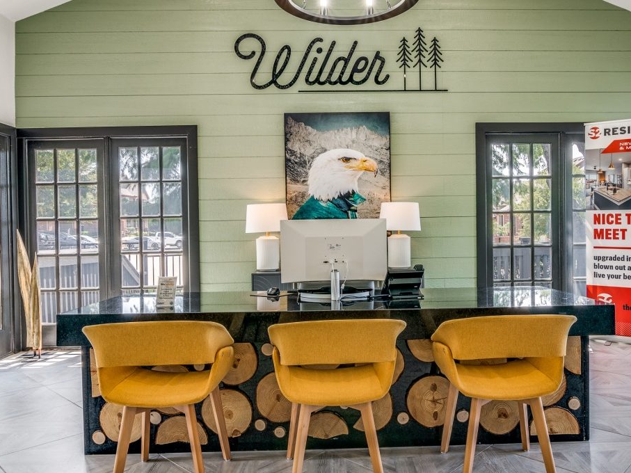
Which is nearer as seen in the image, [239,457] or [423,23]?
[239,457]

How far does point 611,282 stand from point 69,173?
17.4 ft

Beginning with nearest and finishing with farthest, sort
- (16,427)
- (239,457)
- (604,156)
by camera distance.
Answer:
(239,457)
(16,427)
(604,156)

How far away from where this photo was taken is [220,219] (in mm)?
4840

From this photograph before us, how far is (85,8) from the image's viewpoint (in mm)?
4817

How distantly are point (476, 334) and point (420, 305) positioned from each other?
0.38 m

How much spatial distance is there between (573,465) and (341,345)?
54.5 inches

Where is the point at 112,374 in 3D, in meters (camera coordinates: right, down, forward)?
(-0.92, 0.63, 2.30)

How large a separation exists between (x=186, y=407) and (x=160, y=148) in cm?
326

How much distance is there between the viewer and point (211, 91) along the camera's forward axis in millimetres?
4813

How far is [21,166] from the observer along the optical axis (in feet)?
16.1

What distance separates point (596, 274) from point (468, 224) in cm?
128

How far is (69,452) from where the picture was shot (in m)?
2.75

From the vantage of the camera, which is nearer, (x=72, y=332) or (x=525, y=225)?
(x=72, y=332)

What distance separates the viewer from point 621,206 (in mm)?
4356

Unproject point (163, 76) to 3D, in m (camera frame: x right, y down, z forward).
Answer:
(-1.45, -1.54, 4.82)

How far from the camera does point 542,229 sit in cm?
483

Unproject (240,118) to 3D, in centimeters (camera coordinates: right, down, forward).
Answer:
(-72, -114, 481)

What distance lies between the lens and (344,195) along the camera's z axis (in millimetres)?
4702

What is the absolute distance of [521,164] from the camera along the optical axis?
4.82 metres

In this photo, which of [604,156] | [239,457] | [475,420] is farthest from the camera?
[604,156]

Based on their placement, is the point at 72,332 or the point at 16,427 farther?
the point at 16,427

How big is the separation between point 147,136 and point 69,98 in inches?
32.1
